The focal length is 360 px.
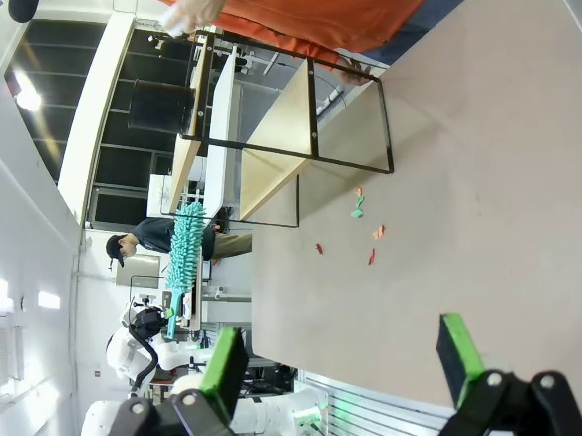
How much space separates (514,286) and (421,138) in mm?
283

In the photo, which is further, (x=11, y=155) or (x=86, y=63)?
(x=86, y=63)

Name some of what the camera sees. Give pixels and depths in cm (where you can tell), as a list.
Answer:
- tabletop (479, 228): 42.6 cm
- shelf (279, 142)
- scraps (357, 213): 70.4 cm

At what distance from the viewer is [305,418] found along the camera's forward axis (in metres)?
0.97

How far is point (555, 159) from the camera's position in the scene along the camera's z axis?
0.32 metres

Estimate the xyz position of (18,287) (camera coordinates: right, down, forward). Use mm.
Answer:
(-2594, 640, 2666)

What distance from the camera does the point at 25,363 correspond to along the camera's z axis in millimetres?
2674

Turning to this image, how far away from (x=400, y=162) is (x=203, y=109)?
33.4cm

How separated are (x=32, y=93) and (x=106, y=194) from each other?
7.218 ft

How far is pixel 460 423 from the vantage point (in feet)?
0.27

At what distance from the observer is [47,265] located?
352.7cm

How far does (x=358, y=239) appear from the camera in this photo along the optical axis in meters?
0.69

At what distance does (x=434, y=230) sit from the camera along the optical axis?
1.657 feet

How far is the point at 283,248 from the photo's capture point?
3.417 ft

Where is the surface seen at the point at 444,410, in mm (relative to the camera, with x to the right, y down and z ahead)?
(299, 376, 585)

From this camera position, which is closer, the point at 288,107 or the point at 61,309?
the point at 288,107

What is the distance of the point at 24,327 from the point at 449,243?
3820 mm

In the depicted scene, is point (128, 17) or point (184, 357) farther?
point (128, 17)
